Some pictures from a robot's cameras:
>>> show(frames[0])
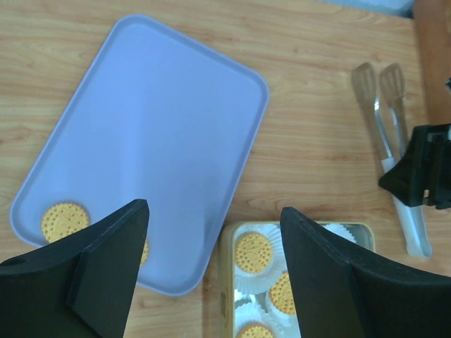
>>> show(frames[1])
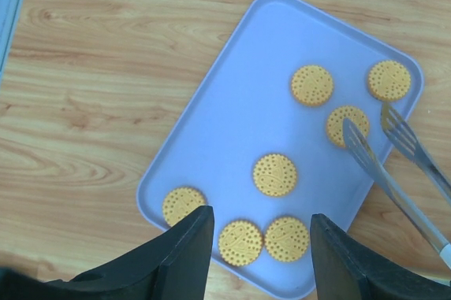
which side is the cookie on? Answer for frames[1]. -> Right
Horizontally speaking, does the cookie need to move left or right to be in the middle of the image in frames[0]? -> Right
